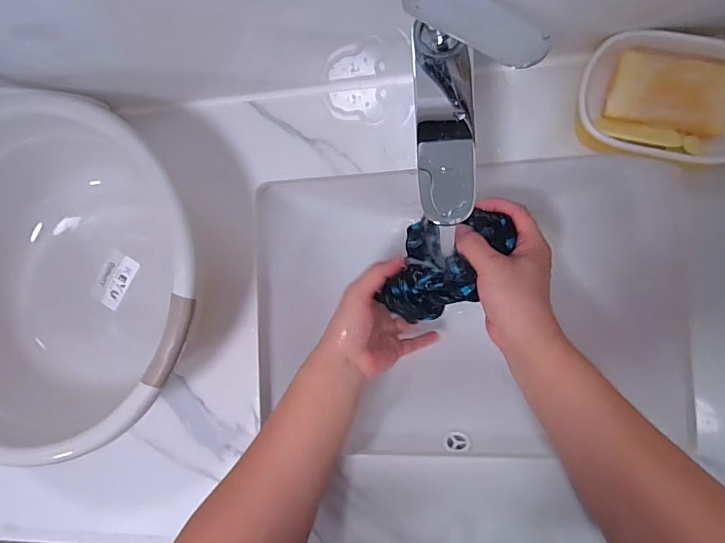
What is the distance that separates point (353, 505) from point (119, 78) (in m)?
0.478

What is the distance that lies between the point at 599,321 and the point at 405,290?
8.97 inches

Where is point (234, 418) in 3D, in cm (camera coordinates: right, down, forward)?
(-13.5, 15.5, 47.3)

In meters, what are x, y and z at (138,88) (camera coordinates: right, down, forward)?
(-0.223, -0.183, 0.452)

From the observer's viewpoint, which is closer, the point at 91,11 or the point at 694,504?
the point at 694,504

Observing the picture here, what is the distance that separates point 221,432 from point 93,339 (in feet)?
0.592

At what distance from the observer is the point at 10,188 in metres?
0.462

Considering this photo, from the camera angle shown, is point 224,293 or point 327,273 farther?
point 327,273

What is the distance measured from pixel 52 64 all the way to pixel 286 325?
0.332 m

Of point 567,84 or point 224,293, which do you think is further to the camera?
point 224,293

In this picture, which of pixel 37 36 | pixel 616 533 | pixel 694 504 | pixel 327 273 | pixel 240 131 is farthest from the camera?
pixel 327 273

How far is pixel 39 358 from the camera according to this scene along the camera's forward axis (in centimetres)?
48.4

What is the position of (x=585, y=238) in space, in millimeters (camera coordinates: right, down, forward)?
(255, -38, 515)

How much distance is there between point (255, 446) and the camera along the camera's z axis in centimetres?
39.8

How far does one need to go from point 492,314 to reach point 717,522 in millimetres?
200

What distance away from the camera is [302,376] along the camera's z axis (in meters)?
0.425

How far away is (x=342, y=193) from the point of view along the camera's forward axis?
0.558m

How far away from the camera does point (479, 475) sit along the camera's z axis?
42.8cm

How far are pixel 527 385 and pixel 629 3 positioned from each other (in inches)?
12.73

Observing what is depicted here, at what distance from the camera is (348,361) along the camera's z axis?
1.447 ft

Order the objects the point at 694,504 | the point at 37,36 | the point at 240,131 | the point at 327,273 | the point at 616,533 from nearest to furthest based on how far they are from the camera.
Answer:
the point at 694,504
the point at 616,533
the point at 37,36
the point at 240,131
the point at 327,273

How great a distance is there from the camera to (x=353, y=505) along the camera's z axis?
0.449 meters

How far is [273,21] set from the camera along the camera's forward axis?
45.9 cm
